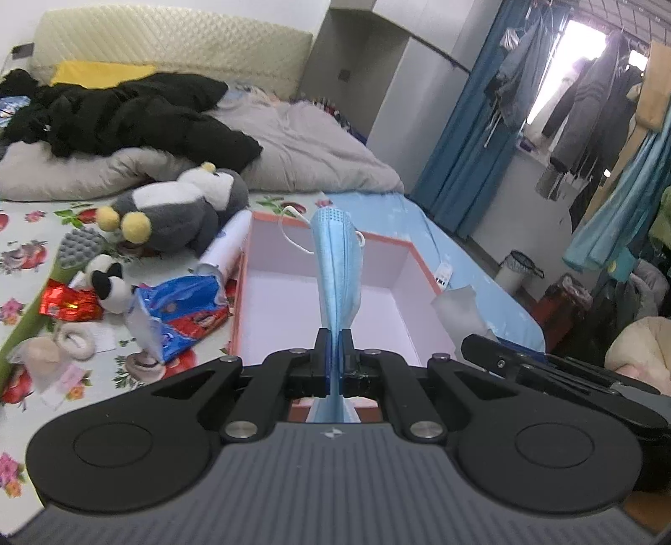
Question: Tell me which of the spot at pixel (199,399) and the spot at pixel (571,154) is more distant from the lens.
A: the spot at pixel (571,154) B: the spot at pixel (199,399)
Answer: A

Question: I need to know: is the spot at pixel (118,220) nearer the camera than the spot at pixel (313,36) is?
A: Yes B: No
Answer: A

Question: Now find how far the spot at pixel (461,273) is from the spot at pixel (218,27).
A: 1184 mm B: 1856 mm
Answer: B

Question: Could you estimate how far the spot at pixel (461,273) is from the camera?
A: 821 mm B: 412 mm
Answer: A

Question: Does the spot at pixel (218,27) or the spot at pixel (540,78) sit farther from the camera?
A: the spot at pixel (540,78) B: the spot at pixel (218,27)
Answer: B

